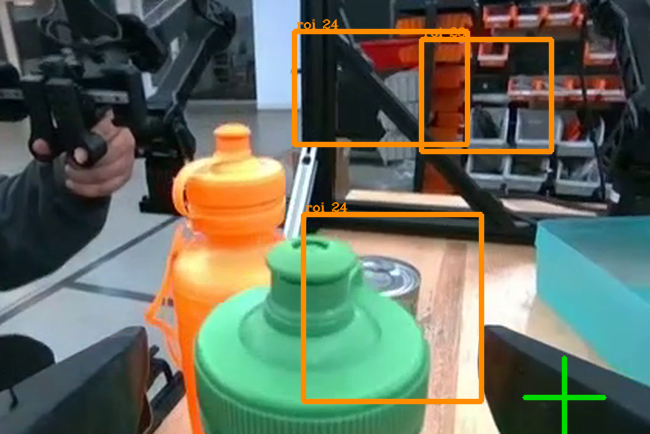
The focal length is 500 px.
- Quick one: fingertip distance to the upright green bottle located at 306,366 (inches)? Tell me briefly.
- I'd put it at 0.8 inches.
